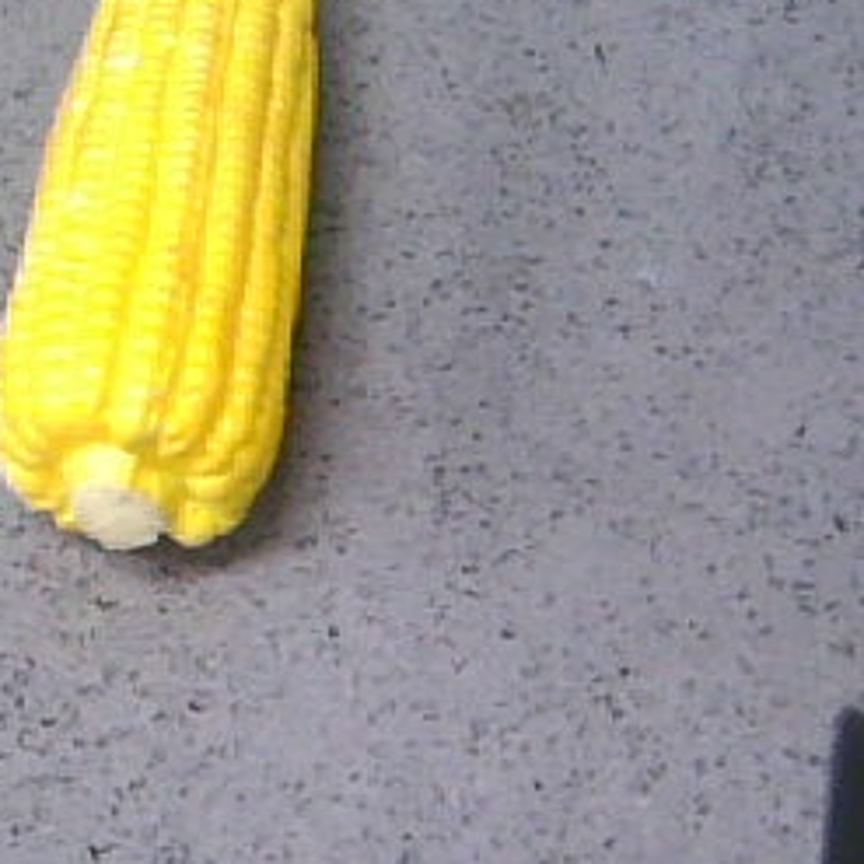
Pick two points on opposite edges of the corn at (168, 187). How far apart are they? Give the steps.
Real size ~ 4.9 cm
Opposite edges: (42, 172), (306, 205)
Size in the image = sqrt((306 - 42)**2 + (205 - 172)**2) = 266 px
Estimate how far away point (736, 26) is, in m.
0.393
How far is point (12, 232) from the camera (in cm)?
35.0
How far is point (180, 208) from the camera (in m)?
0.295
